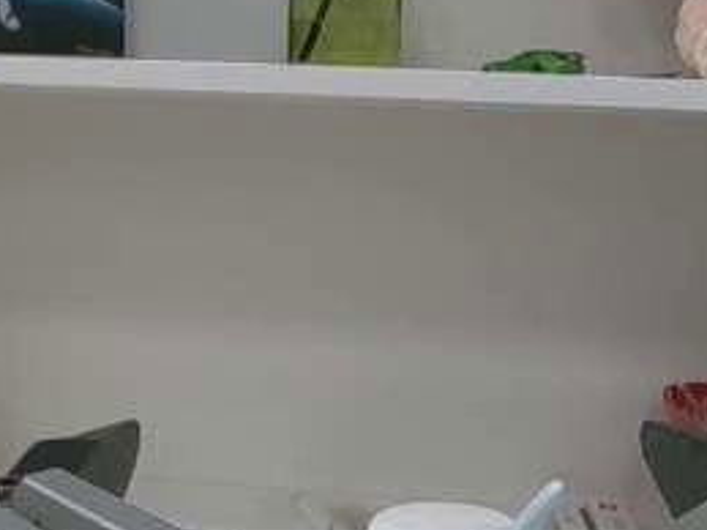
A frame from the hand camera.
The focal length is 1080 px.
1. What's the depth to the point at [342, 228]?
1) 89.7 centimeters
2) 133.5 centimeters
1)
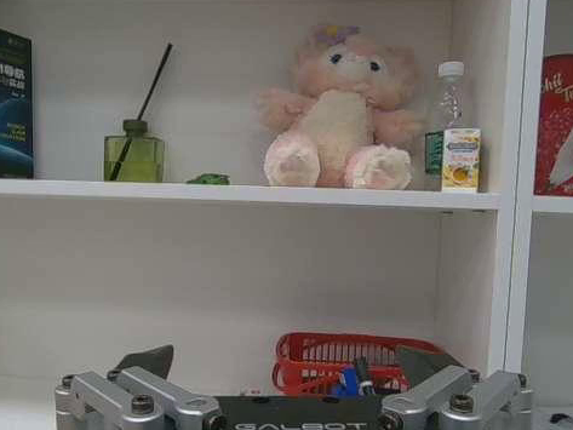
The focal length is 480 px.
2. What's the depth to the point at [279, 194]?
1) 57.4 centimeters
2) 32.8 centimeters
1)
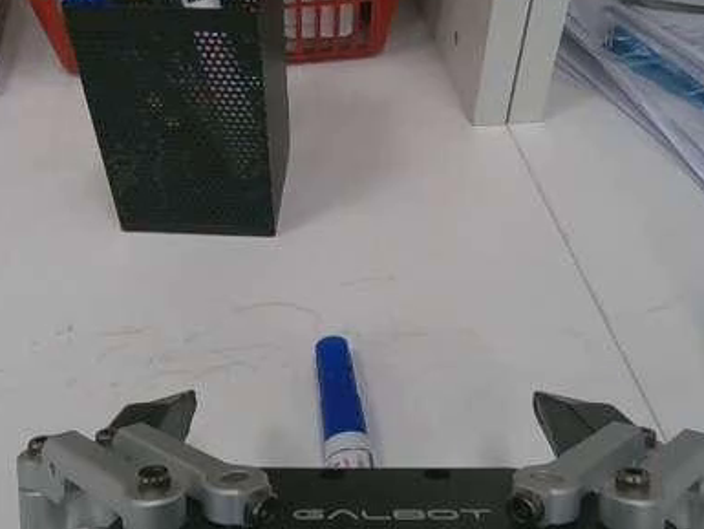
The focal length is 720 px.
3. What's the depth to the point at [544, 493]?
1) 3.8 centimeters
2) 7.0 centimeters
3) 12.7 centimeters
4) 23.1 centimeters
3)
